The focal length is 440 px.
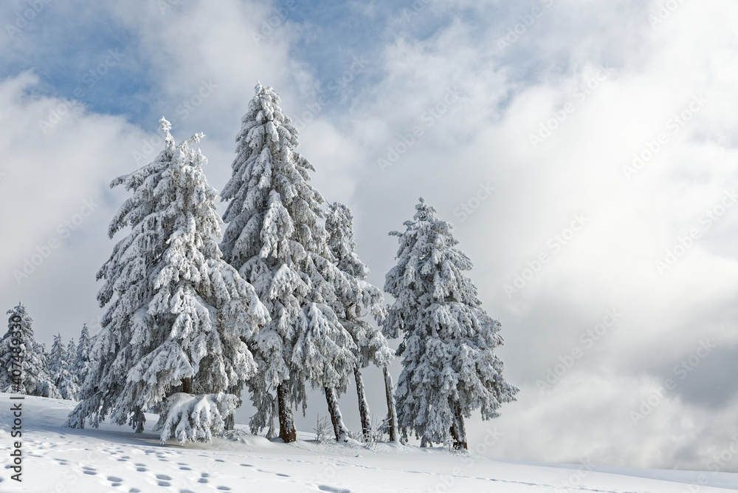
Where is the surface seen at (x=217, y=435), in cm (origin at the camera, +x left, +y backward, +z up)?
(466, -1362, -581)

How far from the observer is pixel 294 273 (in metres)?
16.8

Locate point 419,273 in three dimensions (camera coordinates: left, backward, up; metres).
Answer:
(-2.71, -23.78, -1.47)

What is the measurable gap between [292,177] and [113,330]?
8524mm

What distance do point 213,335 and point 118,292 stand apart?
353cm

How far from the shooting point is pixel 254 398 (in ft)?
55.8

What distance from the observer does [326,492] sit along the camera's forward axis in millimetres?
6805

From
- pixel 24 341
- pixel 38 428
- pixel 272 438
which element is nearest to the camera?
pixel 38 428

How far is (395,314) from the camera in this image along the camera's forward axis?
24.1 metres

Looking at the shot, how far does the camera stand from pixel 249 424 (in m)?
17.4

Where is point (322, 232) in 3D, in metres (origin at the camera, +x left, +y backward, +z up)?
(1.92, -18.44, 0.58)

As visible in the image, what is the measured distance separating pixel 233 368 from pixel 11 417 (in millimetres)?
7220

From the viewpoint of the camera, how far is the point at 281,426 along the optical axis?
635 inches

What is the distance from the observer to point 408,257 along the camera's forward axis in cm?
2439

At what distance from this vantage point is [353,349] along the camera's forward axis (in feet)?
64.0

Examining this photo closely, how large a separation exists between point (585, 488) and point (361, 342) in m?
11.2

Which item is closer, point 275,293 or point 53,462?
point 53,462

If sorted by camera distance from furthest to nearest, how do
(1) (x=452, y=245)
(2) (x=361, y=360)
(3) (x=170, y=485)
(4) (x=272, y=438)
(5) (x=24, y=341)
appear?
(5) (x=24, y=341) → (1) (x=452, y=245) → (2) (x=361, y=360) → (4) (x=272, y=438) → (3) (x=170, y=485)

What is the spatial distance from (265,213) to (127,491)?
13.1m

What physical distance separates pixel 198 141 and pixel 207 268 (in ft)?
16.0

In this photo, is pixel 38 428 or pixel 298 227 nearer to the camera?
pixel 38 428

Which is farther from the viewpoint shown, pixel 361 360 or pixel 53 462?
pixel 361 360

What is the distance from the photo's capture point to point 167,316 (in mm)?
14188
